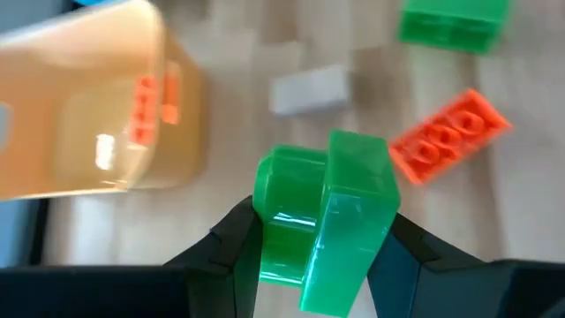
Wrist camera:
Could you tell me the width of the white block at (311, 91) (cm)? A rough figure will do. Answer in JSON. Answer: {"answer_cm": 3}
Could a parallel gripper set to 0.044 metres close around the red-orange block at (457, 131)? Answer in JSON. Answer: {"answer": true}
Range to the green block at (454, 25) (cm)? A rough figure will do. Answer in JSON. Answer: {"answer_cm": 19}
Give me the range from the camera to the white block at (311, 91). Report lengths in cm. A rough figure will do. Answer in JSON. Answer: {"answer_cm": 22}
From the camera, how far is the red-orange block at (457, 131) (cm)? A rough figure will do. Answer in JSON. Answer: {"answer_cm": 18}
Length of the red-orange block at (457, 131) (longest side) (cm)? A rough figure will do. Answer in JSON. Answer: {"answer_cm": 7}
